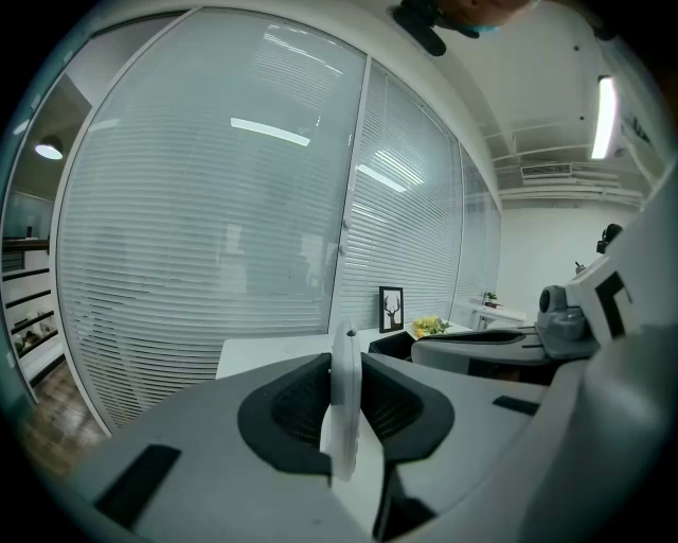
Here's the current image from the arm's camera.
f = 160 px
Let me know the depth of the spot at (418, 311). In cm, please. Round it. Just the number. 89
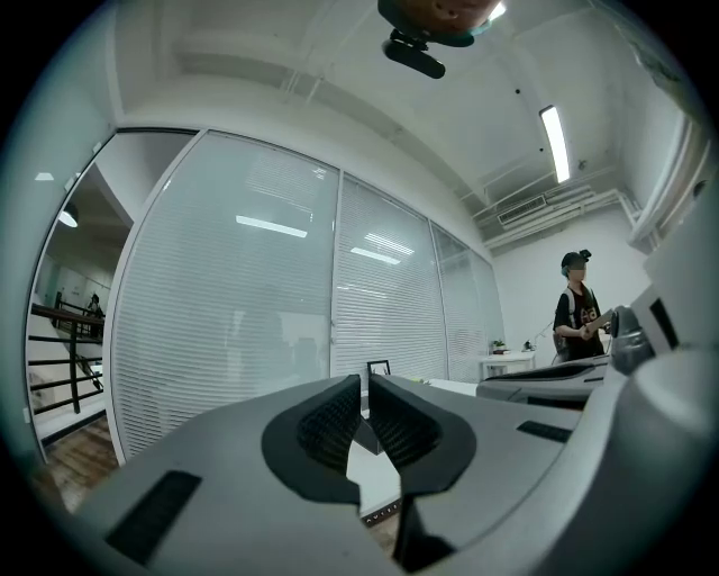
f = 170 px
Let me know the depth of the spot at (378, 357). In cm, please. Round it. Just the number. 100
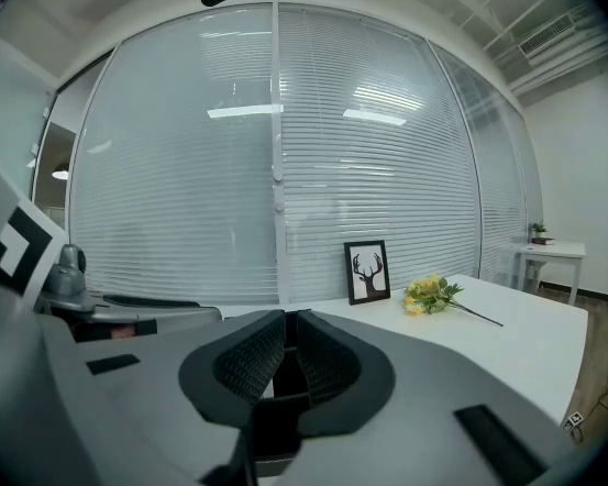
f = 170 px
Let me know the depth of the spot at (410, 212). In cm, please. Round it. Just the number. 60
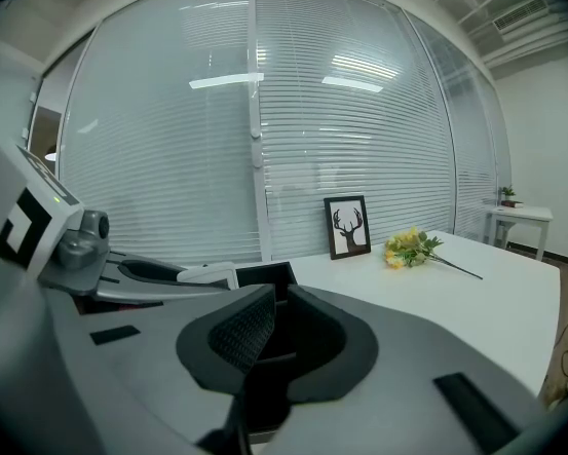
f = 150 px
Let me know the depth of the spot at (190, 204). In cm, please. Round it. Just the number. 46
